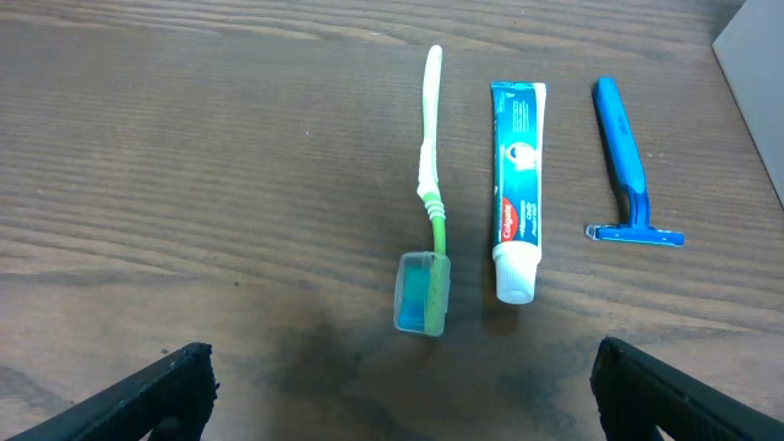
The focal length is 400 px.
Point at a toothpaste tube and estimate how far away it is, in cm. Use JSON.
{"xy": [518, 97], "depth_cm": 23.3}
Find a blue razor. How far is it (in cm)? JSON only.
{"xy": [635, 232], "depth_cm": 19.3}
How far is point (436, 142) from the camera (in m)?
0.23
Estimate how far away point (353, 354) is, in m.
0.18
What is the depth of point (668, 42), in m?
0.27
